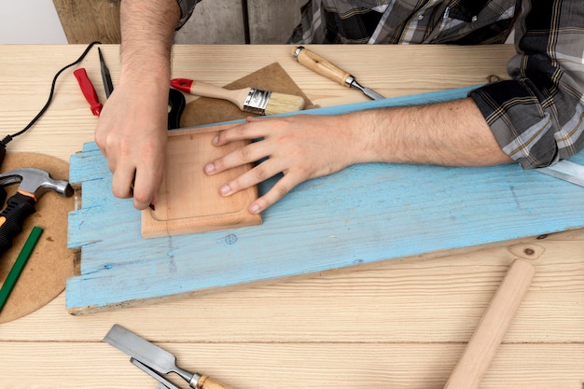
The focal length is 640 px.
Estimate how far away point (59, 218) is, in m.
0.798
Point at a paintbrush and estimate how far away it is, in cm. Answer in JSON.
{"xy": [243, 97], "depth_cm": 88.9}
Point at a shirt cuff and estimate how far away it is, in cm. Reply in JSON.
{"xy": [518, 122], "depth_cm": 79.7}
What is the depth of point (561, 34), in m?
0.790
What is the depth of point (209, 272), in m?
0.742
